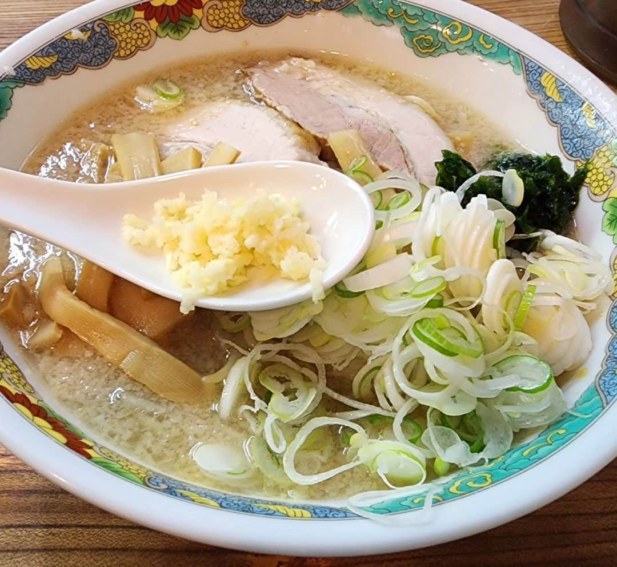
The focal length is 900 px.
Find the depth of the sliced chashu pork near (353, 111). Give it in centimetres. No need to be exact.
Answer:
33 cm
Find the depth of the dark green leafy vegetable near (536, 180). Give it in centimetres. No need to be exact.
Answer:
29 cm
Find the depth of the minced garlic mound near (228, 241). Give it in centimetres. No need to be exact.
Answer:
24 cm
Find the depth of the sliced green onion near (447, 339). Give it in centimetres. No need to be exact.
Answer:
24 cm
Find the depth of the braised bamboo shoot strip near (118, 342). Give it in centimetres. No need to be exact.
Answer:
26 cm
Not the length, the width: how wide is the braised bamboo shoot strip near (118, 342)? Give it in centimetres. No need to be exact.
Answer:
1 cm
